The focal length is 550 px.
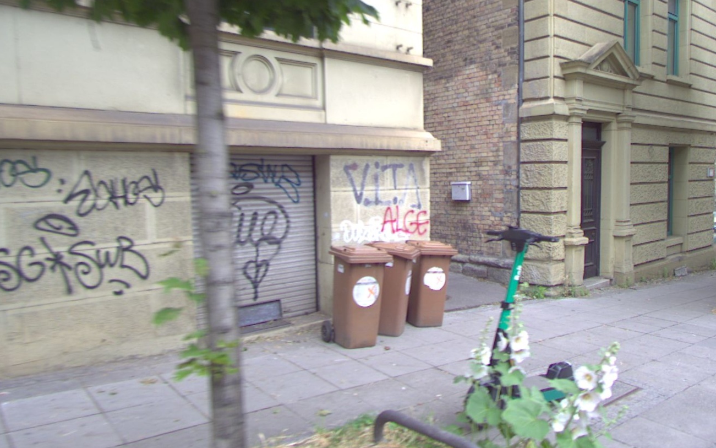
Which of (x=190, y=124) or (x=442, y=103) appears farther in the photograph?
(x=442, y=103)

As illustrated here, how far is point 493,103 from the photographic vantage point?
9220 mm

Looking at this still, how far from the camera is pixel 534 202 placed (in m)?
8.66

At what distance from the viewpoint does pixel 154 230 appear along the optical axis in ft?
15.4

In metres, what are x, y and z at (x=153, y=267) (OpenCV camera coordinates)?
(-1.73, 0.35, 4.70)

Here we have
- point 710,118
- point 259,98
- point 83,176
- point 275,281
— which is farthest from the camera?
point 710,118

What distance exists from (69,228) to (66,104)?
0.91 metres

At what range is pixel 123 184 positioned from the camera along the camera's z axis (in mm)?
4478

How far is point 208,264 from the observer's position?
5.29 meters

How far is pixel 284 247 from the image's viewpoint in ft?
19.1

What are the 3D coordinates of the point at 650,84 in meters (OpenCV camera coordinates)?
(5.60, -2.58, 10.25)

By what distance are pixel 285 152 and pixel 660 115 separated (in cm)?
825

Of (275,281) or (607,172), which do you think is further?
(607,172)

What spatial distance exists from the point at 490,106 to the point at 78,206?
22.7 ft

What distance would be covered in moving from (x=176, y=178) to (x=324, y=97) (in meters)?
1.84

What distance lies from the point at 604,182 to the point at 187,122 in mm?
7780

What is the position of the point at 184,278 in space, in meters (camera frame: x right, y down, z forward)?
(-1.53, 0.45, 4.88)

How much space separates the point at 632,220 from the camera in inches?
383

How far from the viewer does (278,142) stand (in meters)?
5.31

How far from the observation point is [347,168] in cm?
591

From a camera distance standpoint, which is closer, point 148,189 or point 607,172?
point 148,189

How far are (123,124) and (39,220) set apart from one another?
92cm

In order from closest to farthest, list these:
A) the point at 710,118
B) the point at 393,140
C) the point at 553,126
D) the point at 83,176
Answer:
the point at 83,176, the point at 393,140, the point at 553,126, the point at 710,118
